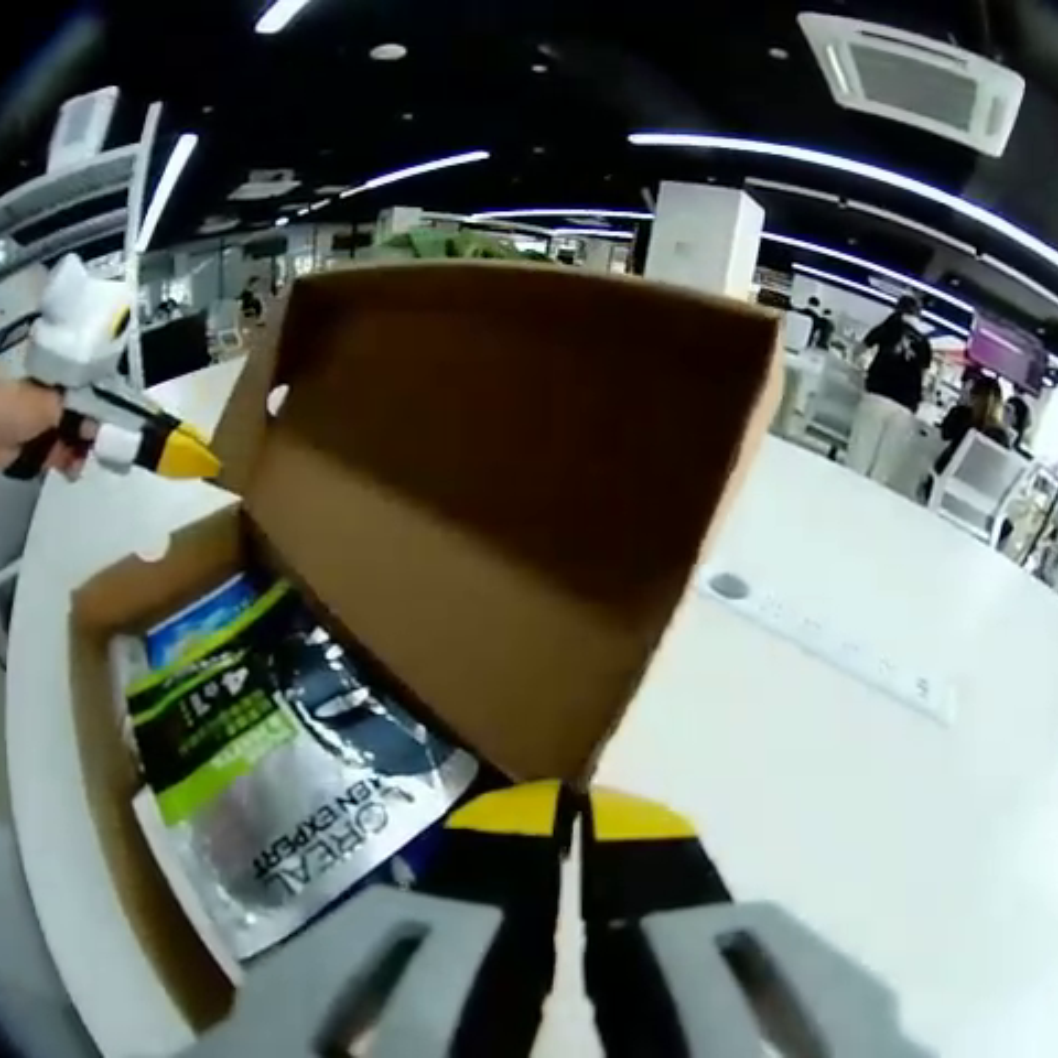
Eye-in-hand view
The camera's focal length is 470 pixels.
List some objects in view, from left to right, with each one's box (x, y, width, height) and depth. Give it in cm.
- brown cardboard box: [71, 262, 709, 767]; 16.1 cm
- blue packet: [143, 573, 115, 99]; 25.4 cm
- white office chair: [207, 298, 38, 63]; 349.1 cm
- white power strip: [697, 566, 260, 159]; 31.1 cm
- white office chair: [798, 355, 66, 101]; 248.7 cm

